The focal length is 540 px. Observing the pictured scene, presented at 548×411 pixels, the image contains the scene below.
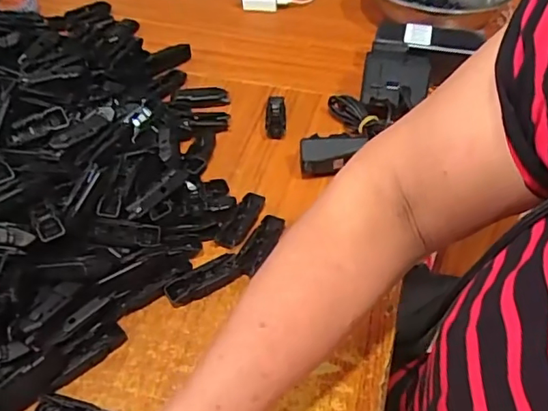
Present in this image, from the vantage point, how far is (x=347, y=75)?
2.224 feet

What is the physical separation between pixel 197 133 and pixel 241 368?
1.143ft

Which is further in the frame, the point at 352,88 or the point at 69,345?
the point at 352,88

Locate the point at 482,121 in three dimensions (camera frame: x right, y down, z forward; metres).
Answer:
(0.096, -0.038, 0.248)

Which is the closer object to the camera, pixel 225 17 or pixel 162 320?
pixel 162 320

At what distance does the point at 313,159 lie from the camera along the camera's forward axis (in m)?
0.53

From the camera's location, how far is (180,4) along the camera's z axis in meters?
0.81

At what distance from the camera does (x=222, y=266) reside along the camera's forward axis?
0.46m

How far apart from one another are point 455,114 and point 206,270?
260mm

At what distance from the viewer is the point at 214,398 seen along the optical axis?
281mm

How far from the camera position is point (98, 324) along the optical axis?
16.49 inches

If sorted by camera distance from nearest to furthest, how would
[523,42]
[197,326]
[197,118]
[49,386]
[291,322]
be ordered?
1. [523,42]
2. [291,322]
3. [49,386]
4. [197,326]
5. [197,118]

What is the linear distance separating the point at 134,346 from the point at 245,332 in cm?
15.7

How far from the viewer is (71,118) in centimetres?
53.1

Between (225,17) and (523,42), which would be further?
(225,17)

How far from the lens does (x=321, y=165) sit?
53.3 centimetres

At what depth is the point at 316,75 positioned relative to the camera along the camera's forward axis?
67.2 cm

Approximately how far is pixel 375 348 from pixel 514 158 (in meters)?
0.22

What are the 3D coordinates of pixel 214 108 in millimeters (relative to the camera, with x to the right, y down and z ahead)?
(-65, -107, 624)

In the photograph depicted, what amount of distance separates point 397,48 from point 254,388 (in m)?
0.44

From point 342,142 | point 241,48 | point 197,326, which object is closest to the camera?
point 197,326

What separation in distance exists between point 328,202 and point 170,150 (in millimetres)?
227

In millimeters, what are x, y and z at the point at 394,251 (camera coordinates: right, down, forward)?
(72, 28, 318)
